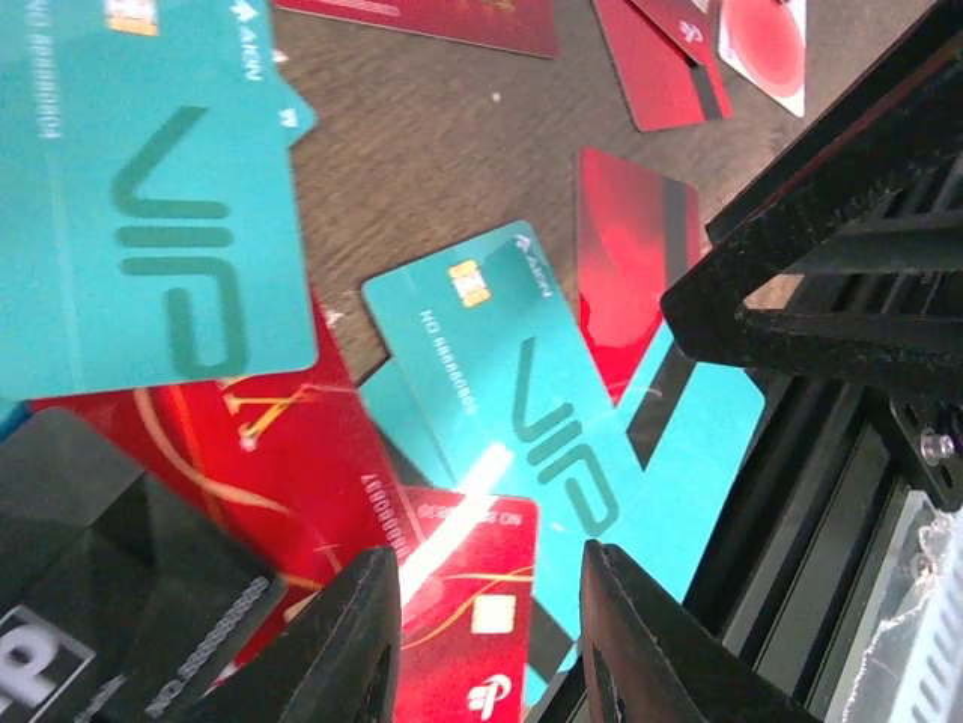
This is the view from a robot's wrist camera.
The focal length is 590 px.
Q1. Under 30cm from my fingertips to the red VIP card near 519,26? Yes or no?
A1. yes

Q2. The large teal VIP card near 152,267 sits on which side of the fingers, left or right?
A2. left

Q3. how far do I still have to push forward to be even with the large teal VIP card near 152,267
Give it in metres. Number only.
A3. 0.039

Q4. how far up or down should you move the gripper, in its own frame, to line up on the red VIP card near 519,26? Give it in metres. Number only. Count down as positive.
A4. -0.090

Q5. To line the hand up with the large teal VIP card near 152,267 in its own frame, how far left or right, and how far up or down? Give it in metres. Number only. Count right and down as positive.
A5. (-0.065, -0.041)

